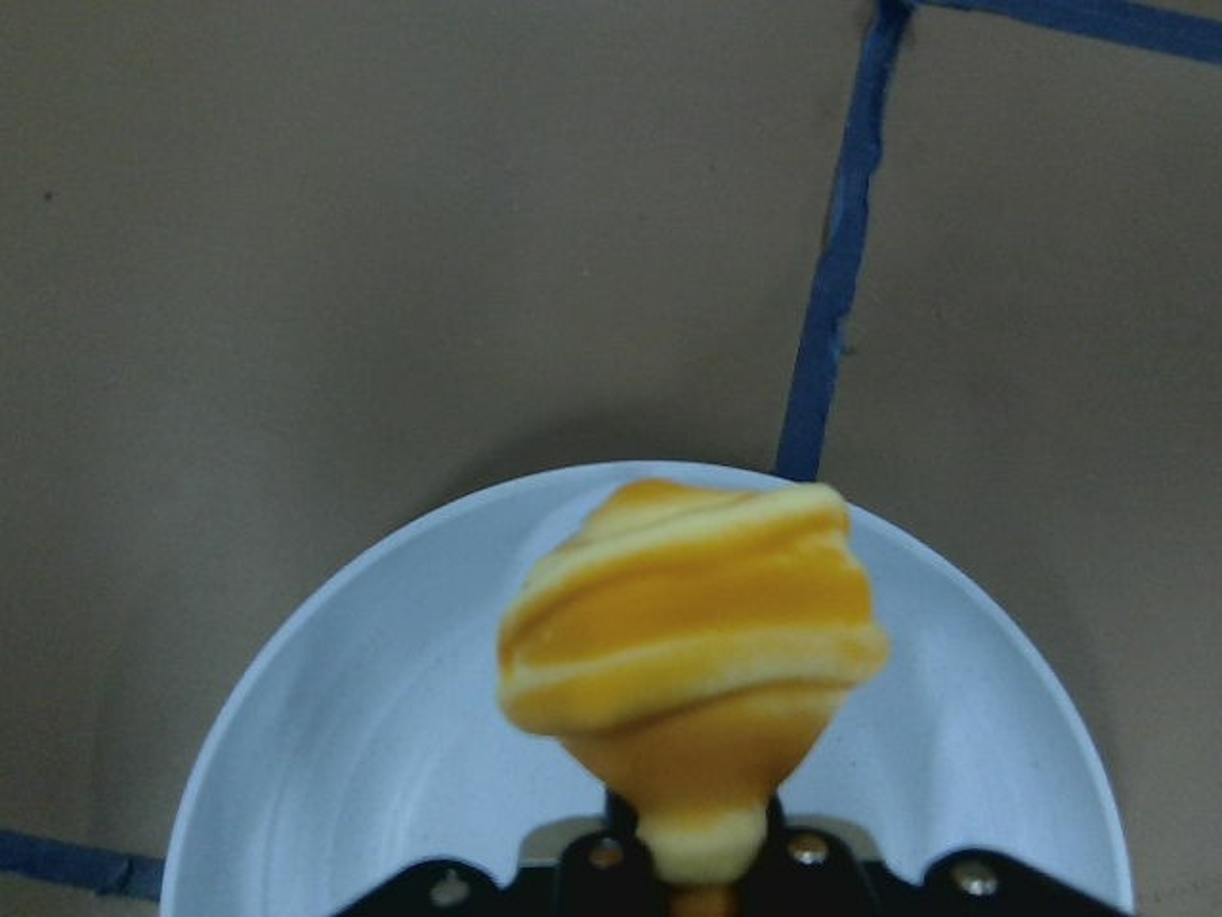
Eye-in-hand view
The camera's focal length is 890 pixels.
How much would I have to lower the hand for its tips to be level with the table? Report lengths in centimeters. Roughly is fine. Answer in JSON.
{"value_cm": 5}
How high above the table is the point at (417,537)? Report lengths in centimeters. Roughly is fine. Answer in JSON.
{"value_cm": 2}
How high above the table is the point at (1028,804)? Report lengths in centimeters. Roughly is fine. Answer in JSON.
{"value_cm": 2}
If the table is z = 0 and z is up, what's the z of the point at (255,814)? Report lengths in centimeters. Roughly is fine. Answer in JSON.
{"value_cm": 2}
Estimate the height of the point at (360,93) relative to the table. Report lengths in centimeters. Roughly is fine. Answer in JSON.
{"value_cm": 0}
